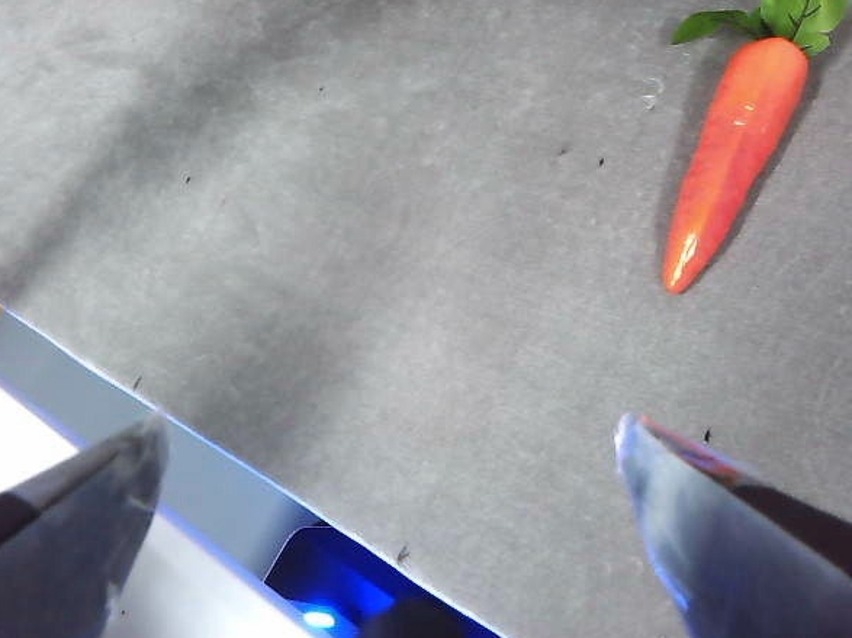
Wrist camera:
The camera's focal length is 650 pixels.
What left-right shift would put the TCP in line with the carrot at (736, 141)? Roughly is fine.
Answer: Estimate: 7 inches to the right.
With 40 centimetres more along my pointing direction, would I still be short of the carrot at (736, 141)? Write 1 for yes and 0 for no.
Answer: 0
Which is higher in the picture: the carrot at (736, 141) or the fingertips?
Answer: In the picture, the carrot at (736, 141) appears higher than the fingertips.
